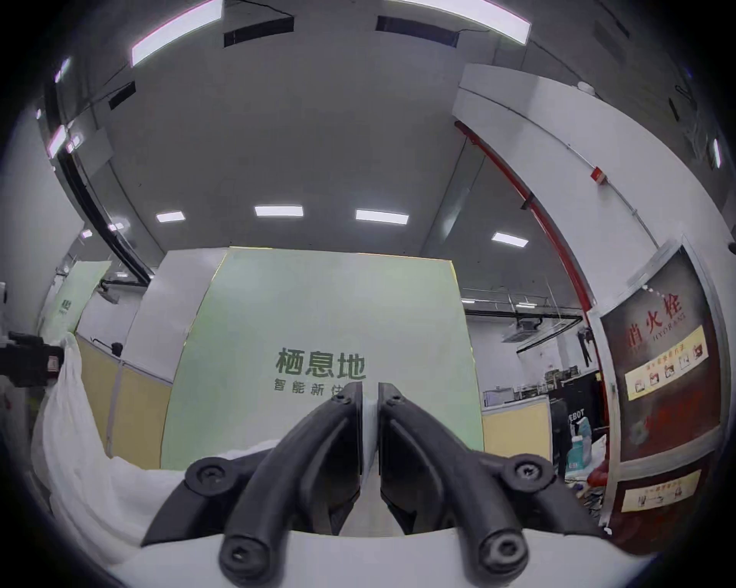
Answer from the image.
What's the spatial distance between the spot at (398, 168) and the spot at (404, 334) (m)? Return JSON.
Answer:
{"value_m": 3.9}
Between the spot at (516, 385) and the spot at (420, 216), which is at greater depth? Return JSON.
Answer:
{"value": "spot at (516, 385)"}
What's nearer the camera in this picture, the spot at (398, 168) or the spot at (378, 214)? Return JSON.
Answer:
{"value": "spot at (398, 168)"}
